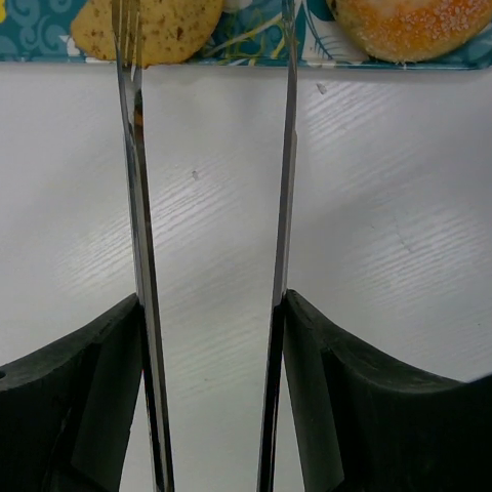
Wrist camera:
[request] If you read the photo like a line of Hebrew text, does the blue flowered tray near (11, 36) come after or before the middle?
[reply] after
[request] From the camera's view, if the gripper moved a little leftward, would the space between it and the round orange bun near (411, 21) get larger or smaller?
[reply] larger
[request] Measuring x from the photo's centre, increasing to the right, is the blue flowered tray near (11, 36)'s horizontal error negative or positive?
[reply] negative
